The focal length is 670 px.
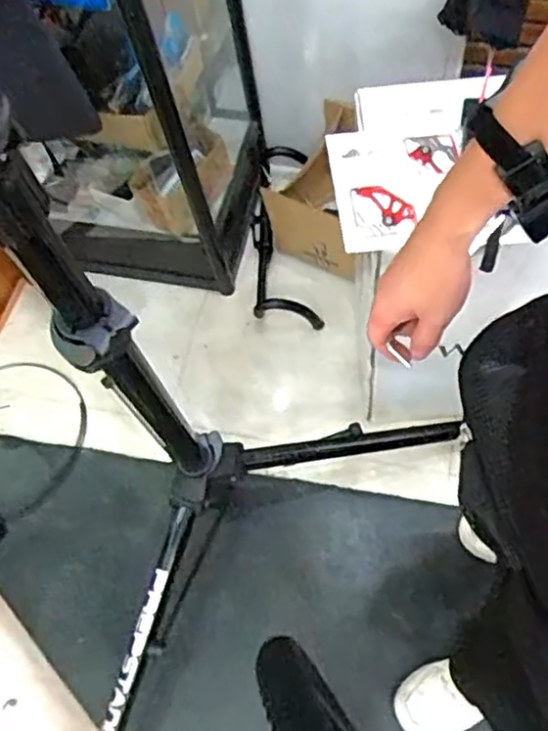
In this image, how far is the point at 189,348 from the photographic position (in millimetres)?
1536

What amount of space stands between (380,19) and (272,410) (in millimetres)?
878

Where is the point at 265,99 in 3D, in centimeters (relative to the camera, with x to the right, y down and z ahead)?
(-2.1, -67.7, 164.7)

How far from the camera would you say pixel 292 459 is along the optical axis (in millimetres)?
1216

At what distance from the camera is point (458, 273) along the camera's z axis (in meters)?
0.490

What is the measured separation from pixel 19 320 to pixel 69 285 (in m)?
1.042

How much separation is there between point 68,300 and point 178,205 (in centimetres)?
76.7

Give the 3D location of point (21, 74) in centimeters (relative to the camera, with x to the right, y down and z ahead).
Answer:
(-34.3, -39.6, 90.1)

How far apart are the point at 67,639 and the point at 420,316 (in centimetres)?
106.4

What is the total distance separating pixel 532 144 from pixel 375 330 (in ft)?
0.649

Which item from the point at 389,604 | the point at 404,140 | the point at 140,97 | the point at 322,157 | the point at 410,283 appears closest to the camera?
the point at 410,283

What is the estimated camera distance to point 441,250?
19.20 inches

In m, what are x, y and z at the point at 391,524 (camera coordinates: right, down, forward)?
(0.234, 0.306, 1.345)

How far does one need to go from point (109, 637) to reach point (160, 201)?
828 millimetres

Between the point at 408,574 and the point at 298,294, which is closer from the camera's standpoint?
the point at 408,574

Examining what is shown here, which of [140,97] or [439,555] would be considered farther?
[439,555]

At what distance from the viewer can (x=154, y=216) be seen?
141.0 centimetres

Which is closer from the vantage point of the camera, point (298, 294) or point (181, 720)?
point (181, 720)

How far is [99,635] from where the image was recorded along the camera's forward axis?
131.7cm

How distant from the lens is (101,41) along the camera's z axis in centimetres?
107.1

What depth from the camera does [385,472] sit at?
136.8 cm

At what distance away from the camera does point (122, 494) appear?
147.3 cm

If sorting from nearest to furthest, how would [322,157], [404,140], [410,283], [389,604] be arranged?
[410,283], [404,140], [389,604], [322,157]
